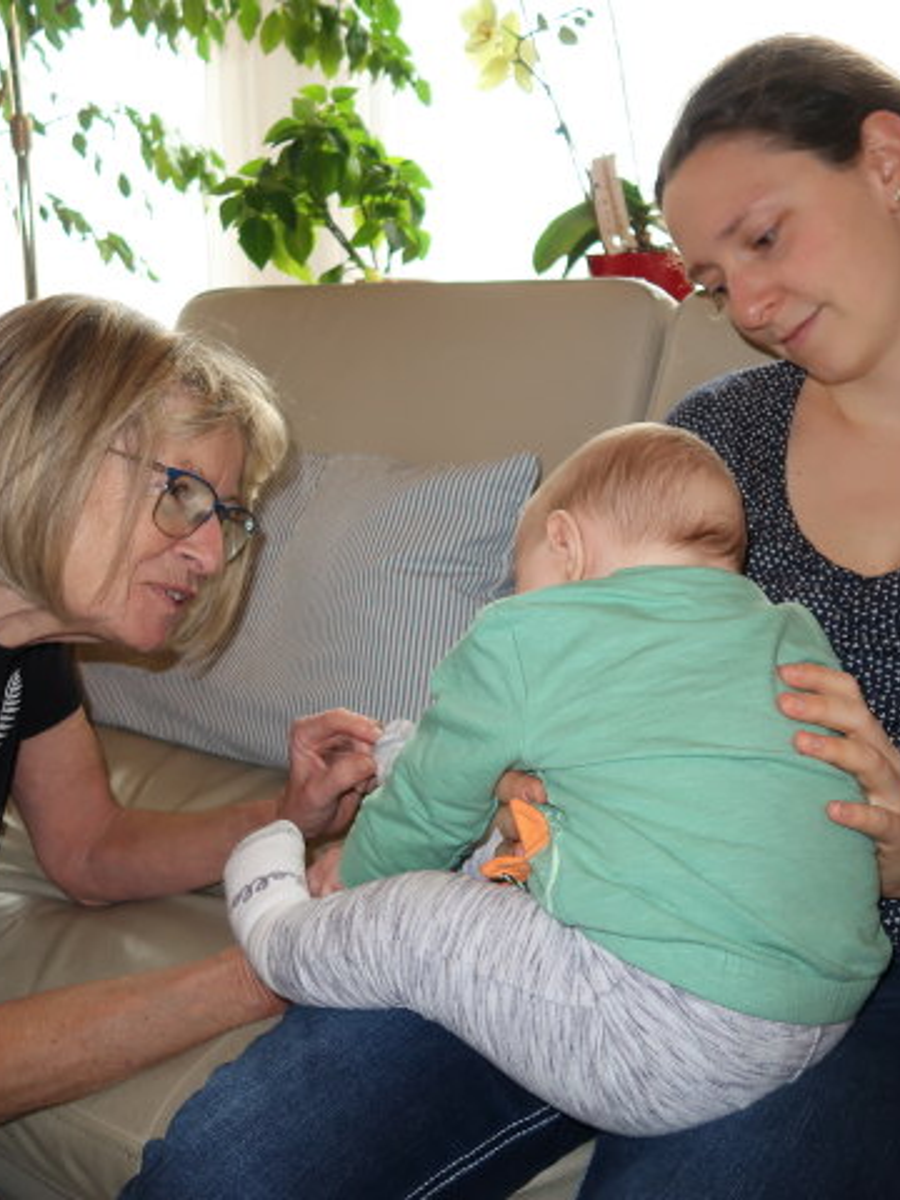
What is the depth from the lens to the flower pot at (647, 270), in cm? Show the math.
Opposite edges: (586, 257), (692, 286)
Actual size across the view ≈ 18.5 cm
Size in pixels = √((692 − 586)² + (286 − 257)²) = 110 px
Focal length ≈ 1140 px
Depth = focal length × actual size / size in pixels = 1140 × 18.5 / 110 = 191.7 cm
